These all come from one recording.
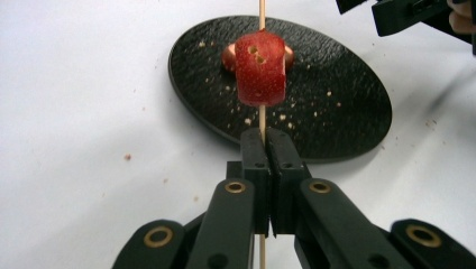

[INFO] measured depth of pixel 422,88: 29.7 centimeters.
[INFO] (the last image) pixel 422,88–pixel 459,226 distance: 18.4 centimeters.
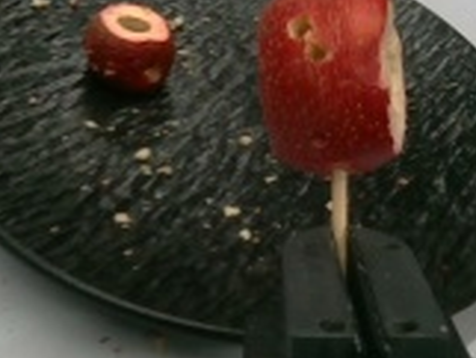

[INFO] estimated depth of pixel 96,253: 16.7 centimeters.
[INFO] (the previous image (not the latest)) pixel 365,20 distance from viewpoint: 40.5 centimeters.
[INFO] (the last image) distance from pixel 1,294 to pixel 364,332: 12.2 centimeters.
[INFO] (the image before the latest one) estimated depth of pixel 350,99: 23.5 centimeters.
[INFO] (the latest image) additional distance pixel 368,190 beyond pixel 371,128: 12.4 centimeters.
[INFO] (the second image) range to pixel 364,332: 8.3 centimeters.
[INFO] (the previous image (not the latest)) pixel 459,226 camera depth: 17.8 centimeters.
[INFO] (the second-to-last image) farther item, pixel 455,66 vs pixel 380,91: Pixel 455,66.
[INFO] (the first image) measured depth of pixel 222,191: 6.9 centimeters.
